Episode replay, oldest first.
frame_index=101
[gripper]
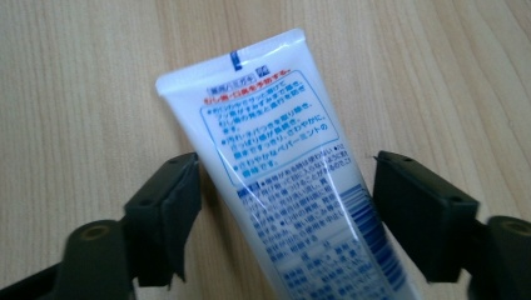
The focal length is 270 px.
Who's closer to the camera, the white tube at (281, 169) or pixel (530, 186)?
The white tube at (281, 169) is closer.
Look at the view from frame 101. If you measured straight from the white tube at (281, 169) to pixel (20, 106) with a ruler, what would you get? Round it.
I'd say 10 cm.
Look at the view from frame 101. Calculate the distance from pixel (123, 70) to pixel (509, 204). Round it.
approx 19 cm
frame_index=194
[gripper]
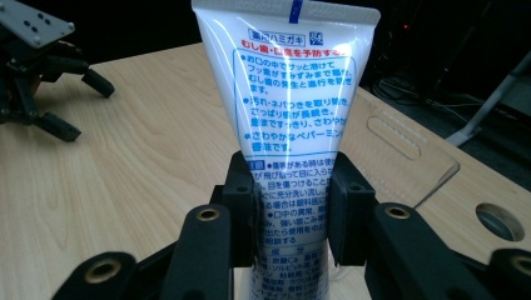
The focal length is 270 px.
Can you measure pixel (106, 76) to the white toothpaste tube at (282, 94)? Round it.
About 44 cm.
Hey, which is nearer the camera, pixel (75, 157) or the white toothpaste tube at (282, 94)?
That's the white toothpaste tube at (282, 94).
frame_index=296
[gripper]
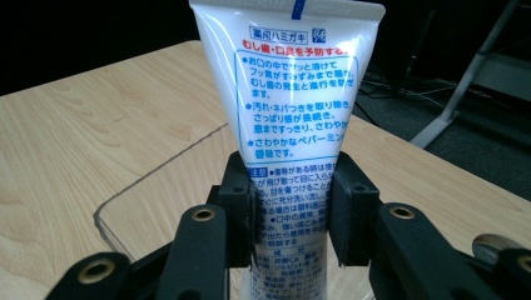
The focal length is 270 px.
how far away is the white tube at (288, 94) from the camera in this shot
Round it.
The camera is 8 cm from the white tube at (288, 94).
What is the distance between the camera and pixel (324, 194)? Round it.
Pixel (324, 194) sits about 8 cm away.
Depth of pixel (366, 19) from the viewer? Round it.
Estimated at 8 cm.
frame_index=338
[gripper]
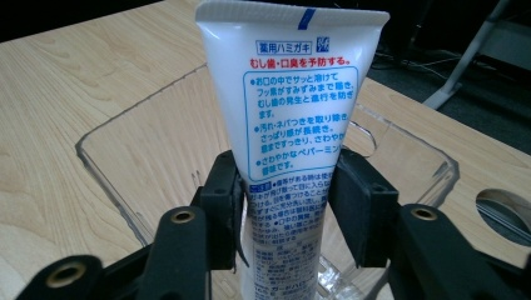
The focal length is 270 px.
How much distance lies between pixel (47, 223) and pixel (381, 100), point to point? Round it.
They're about 32 cm apart.
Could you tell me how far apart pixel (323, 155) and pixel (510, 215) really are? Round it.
They're about 24 cm apart.
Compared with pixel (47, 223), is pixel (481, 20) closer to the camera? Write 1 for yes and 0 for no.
0
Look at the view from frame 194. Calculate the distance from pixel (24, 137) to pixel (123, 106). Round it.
Straight line: 12 cm.
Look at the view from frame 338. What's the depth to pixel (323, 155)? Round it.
8 cm or so.
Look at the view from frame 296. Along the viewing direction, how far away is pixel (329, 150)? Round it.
Close to 8 cm.
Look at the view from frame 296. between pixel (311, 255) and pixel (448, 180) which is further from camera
My answer is pixel (448, 180).
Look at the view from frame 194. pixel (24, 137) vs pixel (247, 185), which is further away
Probably pixel (24, 137).
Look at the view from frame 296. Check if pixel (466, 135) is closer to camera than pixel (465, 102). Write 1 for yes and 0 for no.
1
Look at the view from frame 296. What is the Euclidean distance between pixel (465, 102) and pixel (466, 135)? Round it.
~33 cm
